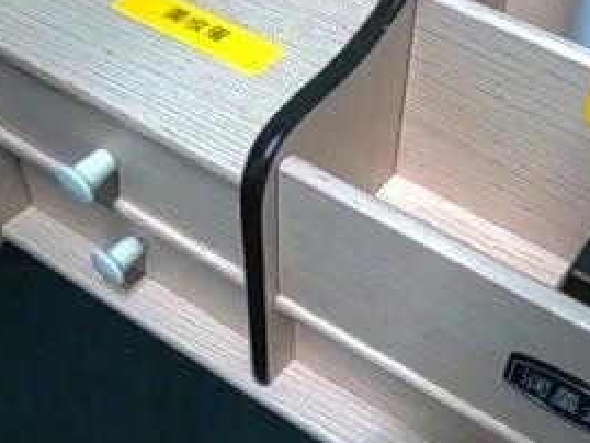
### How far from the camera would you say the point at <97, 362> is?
Depth: 26.3 cm.

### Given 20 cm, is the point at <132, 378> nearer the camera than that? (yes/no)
no

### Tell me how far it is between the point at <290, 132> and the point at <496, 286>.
Estimated: 5.7 cm.

